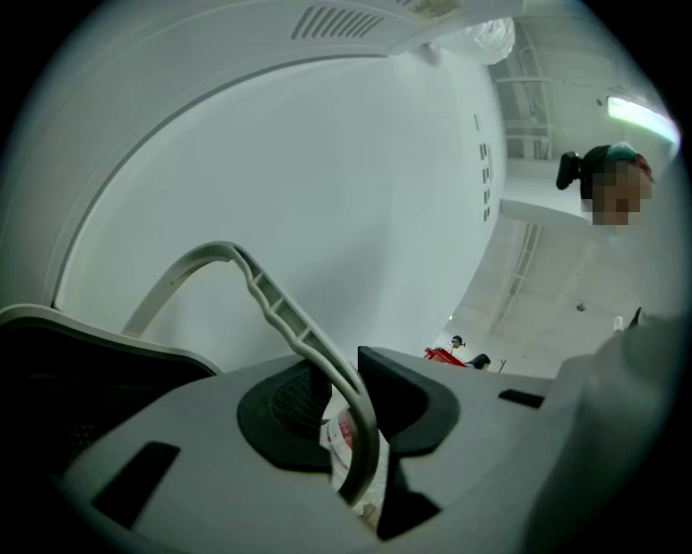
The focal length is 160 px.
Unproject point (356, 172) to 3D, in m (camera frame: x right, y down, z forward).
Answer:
(0.019, -0.157, 0.228)

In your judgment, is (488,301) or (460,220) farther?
(488,301)

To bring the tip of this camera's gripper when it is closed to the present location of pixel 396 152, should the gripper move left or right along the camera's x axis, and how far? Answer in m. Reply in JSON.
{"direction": "right", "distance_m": 0.091}

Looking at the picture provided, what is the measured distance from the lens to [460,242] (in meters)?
0.59

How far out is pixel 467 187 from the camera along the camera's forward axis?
50.9cm

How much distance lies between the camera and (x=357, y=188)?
239mm

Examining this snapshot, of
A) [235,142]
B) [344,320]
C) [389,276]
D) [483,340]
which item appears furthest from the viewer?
[483,340]

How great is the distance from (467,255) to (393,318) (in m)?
0.62

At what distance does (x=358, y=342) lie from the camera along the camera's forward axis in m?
0.37

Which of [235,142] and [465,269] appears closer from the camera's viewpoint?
[235,142]

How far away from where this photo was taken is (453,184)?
42.7 cm

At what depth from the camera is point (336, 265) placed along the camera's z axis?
26.3 centimetres

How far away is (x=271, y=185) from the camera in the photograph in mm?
170

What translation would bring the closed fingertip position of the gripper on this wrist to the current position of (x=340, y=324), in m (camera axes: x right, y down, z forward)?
(-0.016, 0.046, 0.203)

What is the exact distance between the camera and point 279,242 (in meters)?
0.20

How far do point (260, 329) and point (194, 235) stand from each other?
15.2cm

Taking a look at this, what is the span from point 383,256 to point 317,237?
154 mm

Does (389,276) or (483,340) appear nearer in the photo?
(389,276)

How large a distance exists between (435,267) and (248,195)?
53.9 centimetres

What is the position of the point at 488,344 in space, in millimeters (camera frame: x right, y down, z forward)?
(4927, 2420, 4240)

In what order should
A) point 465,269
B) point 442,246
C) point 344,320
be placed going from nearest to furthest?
point 344,320 < point 442,246 < point 465,269

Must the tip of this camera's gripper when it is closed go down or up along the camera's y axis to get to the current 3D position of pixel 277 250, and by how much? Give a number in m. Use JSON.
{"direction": "up", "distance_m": 0.084}

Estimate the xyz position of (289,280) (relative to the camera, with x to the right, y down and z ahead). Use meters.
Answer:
(-0.077, 0.010, 0.223)

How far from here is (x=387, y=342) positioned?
0.46 metres

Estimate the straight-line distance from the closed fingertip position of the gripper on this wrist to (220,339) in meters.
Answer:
0.20

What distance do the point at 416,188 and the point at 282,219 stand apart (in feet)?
0.99

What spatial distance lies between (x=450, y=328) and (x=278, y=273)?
681.5cm
